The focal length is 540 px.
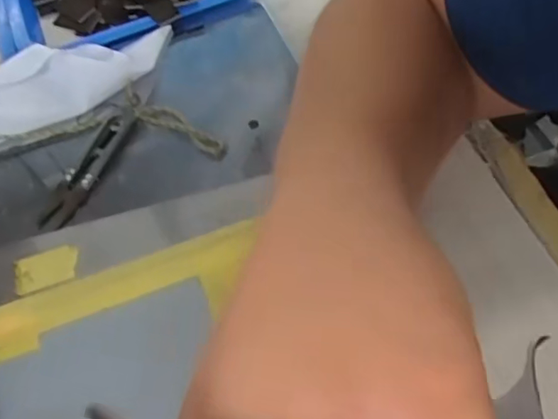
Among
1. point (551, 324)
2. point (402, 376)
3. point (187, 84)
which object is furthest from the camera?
point (187, 84)

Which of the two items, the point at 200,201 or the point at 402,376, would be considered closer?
the point at 402,376

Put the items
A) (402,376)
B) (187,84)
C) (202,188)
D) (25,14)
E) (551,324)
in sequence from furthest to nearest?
1. (25,14)
2. (187,84)
3. (202,188)
4. (551,324)
5. (402,376)

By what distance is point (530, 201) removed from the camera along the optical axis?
1.214 ft

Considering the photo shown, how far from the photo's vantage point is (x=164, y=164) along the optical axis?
38.2 centimetres

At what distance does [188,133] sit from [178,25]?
0.11 meters

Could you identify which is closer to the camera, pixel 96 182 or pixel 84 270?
pixel 84 270

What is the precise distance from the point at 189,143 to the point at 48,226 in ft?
0.36

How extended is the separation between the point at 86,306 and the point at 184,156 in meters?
0.12

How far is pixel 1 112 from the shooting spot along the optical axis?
40.0 cm

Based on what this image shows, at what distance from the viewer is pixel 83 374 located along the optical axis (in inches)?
11.99

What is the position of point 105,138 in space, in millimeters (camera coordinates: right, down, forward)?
(-125, -51, 389)

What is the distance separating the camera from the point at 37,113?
40.0 cm

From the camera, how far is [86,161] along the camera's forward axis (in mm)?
381

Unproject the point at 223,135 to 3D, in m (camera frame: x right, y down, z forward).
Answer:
(-0.040, -0.052, 0.386)

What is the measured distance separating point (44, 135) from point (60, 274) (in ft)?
0.38

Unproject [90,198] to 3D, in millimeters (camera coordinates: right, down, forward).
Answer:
(-130, -8, 373)

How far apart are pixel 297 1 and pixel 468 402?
43.1cm

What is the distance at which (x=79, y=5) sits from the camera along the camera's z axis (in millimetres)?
483

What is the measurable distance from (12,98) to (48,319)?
18.1cm

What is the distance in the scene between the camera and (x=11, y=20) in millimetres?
444

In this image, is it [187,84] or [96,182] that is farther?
[187,84]

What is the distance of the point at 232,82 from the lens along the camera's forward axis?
0.42 meters
